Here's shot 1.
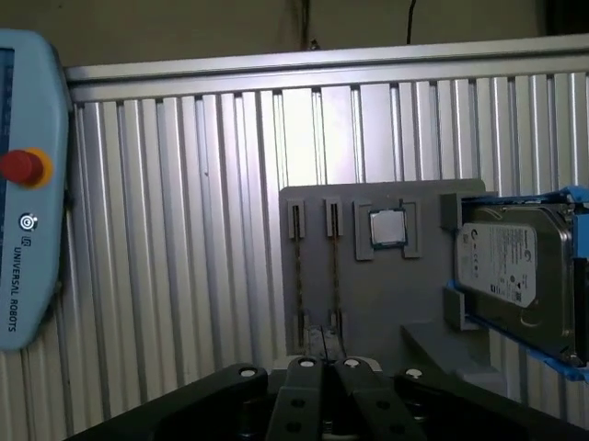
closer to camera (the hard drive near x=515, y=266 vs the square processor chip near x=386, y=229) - The hard drive
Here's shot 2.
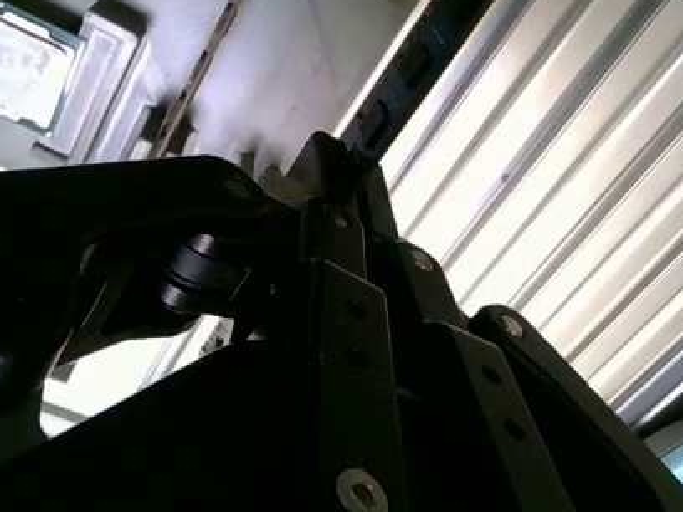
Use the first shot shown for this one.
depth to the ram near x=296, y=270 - 36 centimeters
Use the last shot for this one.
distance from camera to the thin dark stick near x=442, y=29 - 13 centimeters
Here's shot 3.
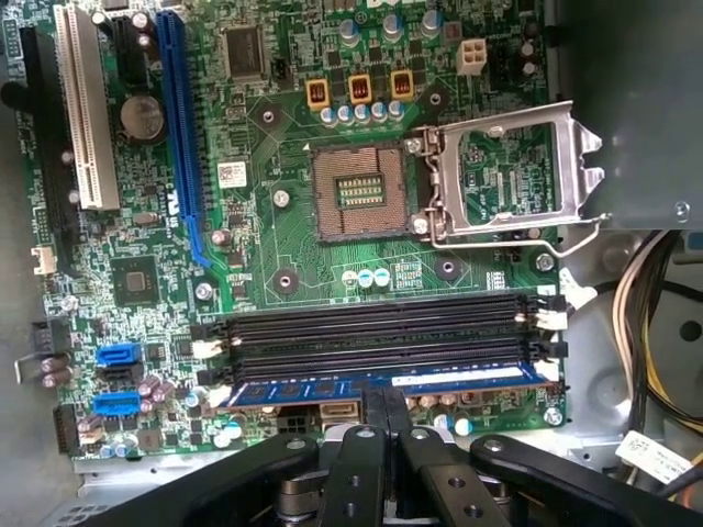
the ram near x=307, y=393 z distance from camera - 19 centimeters
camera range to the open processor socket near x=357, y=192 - 20 centimeters
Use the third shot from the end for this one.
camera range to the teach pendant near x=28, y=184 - 33 centimeters
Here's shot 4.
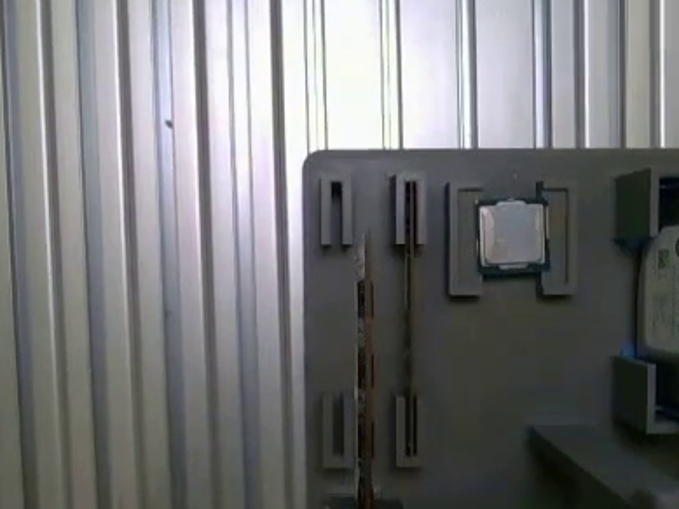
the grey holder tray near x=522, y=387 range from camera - 36 centimeters
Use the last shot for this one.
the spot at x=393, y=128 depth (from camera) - 36 centimeters
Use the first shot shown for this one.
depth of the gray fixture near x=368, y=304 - 36 centimeters
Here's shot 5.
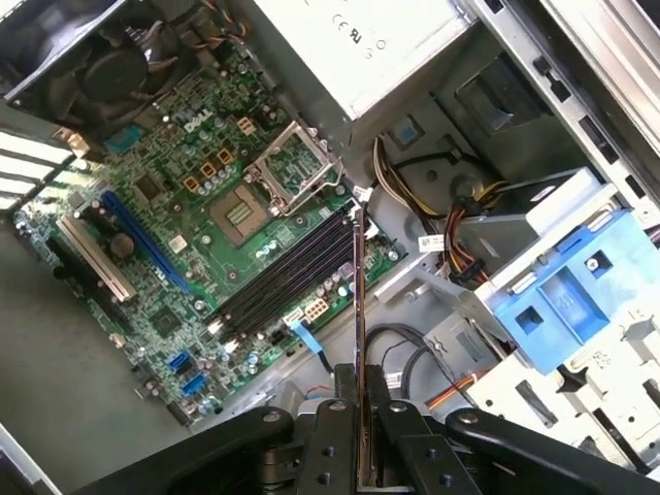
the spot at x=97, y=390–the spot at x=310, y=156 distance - 25 centimeters
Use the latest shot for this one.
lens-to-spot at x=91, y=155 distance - 33 centimeters
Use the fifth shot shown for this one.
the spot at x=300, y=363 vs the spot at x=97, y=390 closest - The spot at x=97, y=390
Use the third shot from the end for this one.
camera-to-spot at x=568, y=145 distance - 17 centimeters
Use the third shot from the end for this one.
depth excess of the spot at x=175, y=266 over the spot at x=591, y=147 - 4 centimeters
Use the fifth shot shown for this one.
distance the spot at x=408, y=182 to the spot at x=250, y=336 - 19 centimeters
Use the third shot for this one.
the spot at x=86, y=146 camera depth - 19 centimeters
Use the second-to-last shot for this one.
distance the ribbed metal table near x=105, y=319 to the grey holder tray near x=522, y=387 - 22 centimeters
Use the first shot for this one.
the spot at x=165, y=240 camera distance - 37 centimeters
